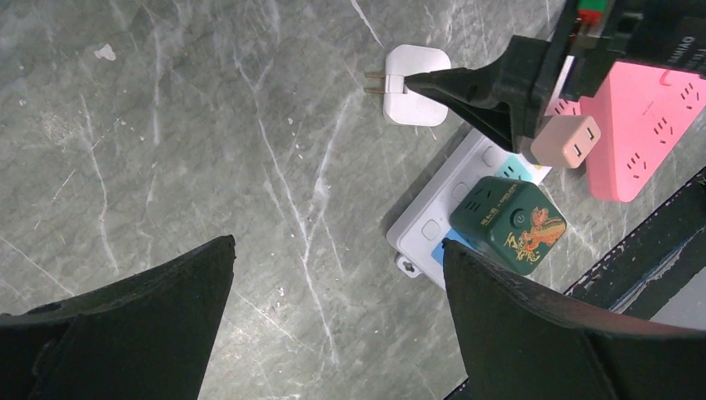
- Turning the camera which way, right or left, would succeed in moving the brown USB adapter toward the centre of the frame?
= right
- When the gripper slides sideways to push the brown USB adapter, which side of the gripper leads, left or right, from the camera's view?
= right
- With sorted(objs, key=lambda o: o.x), would the power strip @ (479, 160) appear before or after a detection at the image's centre column?
= after
- To retreat from the power strip, should a gripper at the image's centre head right or left in the picture?
= left
